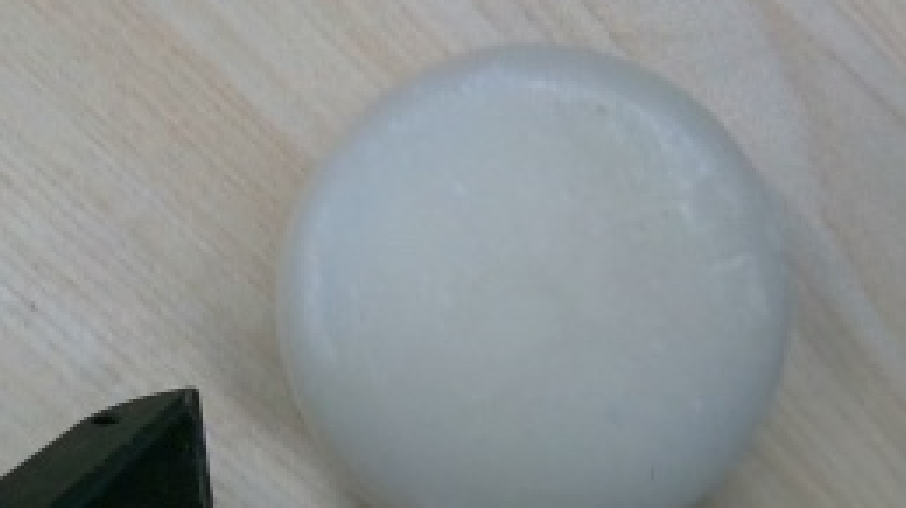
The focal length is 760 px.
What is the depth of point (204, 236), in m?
0.121
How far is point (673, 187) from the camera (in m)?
0.091
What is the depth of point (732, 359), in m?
0.094
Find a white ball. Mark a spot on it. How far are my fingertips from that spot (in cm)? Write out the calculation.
Where the fingertips would meet: pixel (573, 411), depth ≈ 11.2 cm
White ball: pixel (533, 289), depth ≈ 9.1 cm
Ahead = object depth - fingertip depth = 9.1 - 11.2 = -2.1 cm
Right of the fingertips ≈ -0.6 cm
Down from the fingertips ≈ -1.6 cm
Total distance = √(ahead² + right² + down²) = √((-2.1)² + (-0.6)² + (-1.6)²) = 2.7 cm
